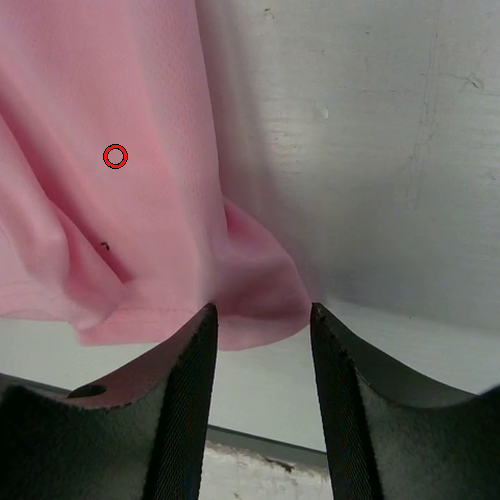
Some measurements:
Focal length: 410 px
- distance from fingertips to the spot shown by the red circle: 77 millimeters
